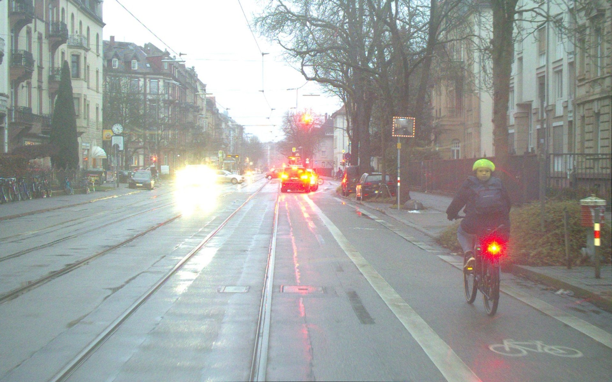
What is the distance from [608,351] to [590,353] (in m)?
0.17

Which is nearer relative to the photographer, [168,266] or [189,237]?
[168,266]

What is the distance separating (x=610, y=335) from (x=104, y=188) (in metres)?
59.8

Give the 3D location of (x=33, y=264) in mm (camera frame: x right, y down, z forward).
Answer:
(-4202, 1199, 16958)

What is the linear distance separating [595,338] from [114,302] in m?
5.32

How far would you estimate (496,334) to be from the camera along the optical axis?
422 inches

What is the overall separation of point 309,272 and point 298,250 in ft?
12.8

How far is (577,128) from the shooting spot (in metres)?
56.0

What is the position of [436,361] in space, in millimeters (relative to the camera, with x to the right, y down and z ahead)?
(1086, 1419, 8956)

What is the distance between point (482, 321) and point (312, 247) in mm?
10195

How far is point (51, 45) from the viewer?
3100 inches

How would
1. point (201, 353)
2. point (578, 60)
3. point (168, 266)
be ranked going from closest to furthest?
point (201, 353)
point (168, 266)
point (578, 60)

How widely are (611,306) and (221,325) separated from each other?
478 cm

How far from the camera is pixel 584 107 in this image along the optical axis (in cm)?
5457

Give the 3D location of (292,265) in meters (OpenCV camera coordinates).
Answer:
(-0.18, 1.25, 17.50)

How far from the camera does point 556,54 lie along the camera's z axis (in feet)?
203

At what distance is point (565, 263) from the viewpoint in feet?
57.1

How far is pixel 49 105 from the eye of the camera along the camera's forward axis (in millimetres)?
78797

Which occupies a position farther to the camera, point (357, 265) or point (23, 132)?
point (23, 132)

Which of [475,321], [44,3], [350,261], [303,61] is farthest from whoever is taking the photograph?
[44,3]

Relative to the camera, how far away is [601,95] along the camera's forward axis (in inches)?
1993

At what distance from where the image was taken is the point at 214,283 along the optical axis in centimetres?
1440
